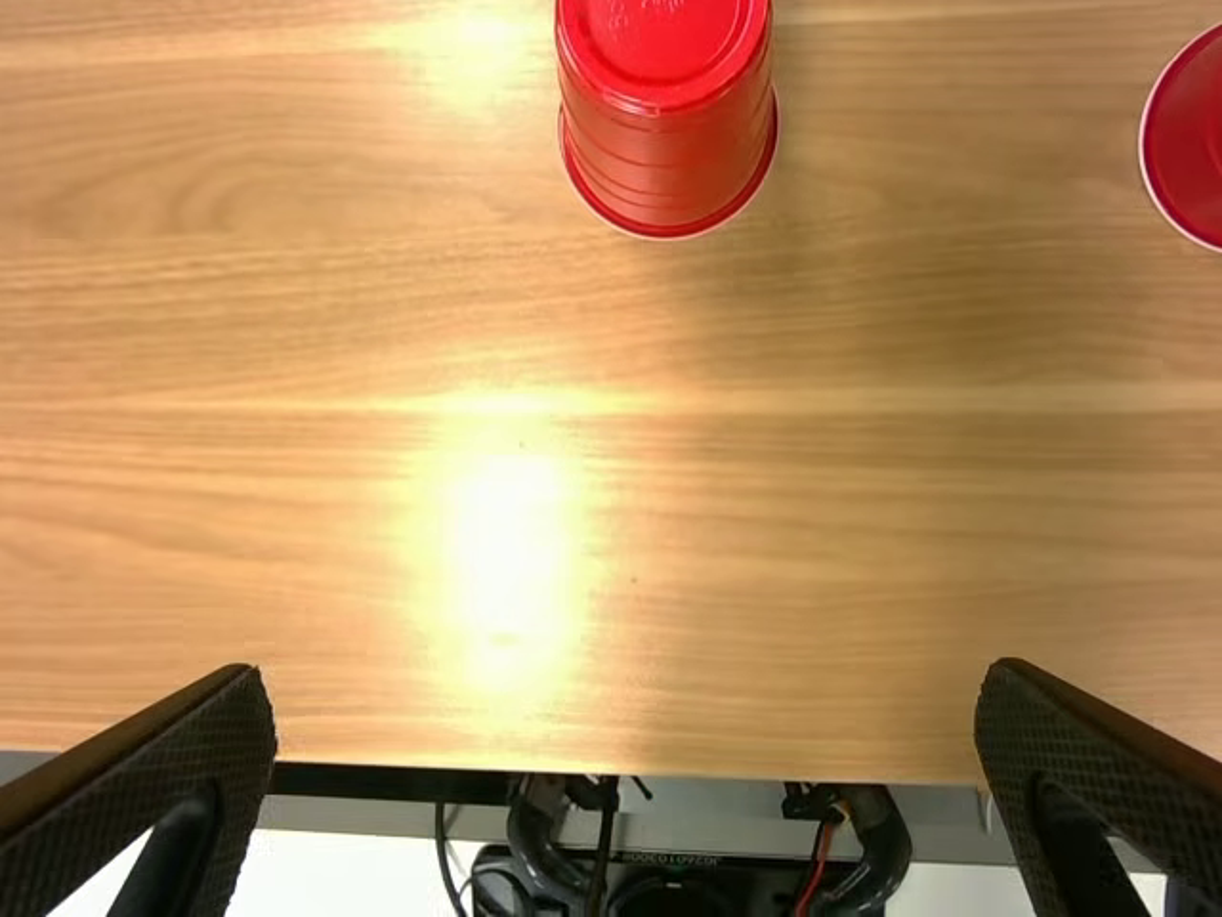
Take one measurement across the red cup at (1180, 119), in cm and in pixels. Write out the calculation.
Physical size ≈ 7.1 cm
Edge pixels: (1180, 52), (1180, 230)
Apparent size = 230 - 52 = 178 px
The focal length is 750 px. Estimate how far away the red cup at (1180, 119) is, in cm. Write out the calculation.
Distance from the camera = focal length · physical size / apparent size = 750 · 7.1 / 178 = 29.9 cm
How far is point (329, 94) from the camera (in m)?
0.332
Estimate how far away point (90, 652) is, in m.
0.372
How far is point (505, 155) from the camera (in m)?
0.329
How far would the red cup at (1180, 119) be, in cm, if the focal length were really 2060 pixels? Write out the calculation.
Distance from the camera = focal length · physical size / apparent size = 2060 · 7.1 / 178 = 82.2 cm
